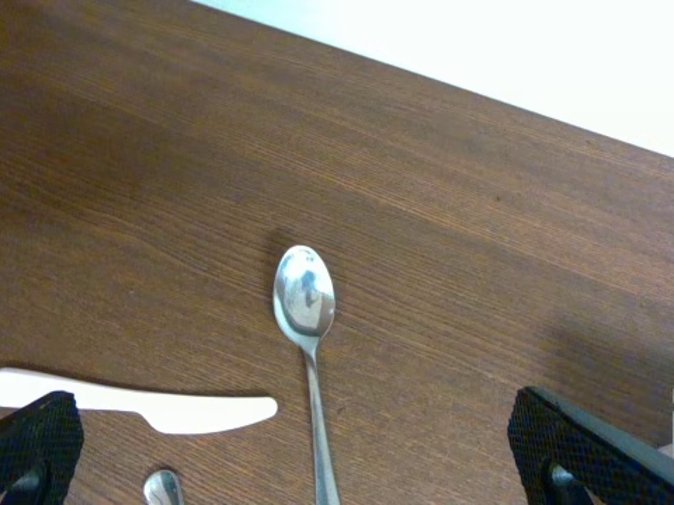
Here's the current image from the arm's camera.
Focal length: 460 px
Operator: Scanning the photo from top to bottom, which of the white knife at 180,414 or the spoon at 302,289 would you reach first?
Robot: the spoon
Operator: If a vertical crop line were drawn between the white knife at 180,414 and the spoon at 302,289, which side, right or left, should you keep to retain the white knife at 180,414?
Robot: left
Operator: If the white knife at 180,414 tows the spoon at 302,289 behind it, which way is the pair heading in the image, right or left?
Robot: left
